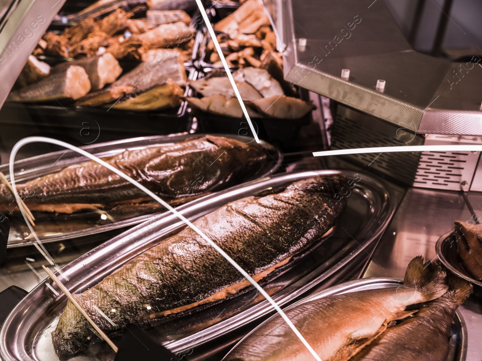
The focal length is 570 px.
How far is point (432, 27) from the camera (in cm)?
79.7
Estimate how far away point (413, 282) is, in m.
0.64
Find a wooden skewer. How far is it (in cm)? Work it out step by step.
Position in the image: (80, 308)
Edges: (43, 265), (117, 351)
Apparent span = √((117 - 43)² + (351 - 265)²) = 113 px
True span ≈ 12.3 cm
Distance = focal length · true span / apparent span = 570 · 12.3 / 113 = 62.0 cm
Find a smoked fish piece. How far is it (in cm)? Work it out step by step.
Position in the image: (201, 264)
Edges: (51, 335), (345, 183)
Apparent span = √((345 - 51)² + (335 - 183)²) = 331 px
True span ≈ 40.9 cm
Distance = focal length · true span / apparent span = 570 · 40.9 / 331 = 70.4 cm
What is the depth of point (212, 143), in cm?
92.6
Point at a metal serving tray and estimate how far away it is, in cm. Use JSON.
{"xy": [45, 168], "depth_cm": 91.7}
